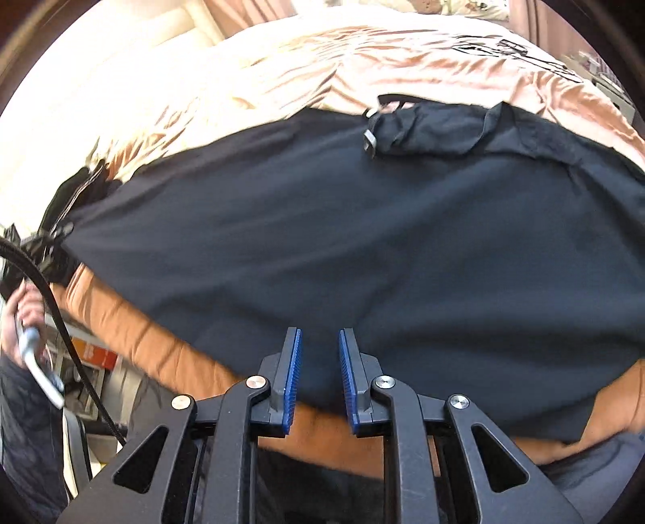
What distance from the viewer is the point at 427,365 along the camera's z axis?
0.130 meters

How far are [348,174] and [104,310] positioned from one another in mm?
256

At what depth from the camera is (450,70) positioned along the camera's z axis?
25.2 cm

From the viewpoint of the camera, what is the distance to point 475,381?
115 mm

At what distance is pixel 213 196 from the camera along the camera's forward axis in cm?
21.6

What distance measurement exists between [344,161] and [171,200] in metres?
0.180

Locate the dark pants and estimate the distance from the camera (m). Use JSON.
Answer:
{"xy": [363, 250], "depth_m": 0.162}

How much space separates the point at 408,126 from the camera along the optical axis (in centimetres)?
18.0

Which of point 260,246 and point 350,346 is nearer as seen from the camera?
point 350,346

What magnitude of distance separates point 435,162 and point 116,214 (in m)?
0.358

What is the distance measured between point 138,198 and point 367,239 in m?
0.274

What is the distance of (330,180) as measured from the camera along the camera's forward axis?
18.4cm

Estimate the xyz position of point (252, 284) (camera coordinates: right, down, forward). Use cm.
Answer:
(-4.4, 0.6, 17.1)

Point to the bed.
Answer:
(133, 322)

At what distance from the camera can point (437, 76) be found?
25.3 centimetres

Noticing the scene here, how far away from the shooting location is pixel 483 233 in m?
0.141

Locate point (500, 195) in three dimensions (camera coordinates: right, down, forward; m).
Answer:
(0.127, -0.055, 0.143)

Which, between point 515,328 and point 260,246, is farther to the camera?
point 260,246
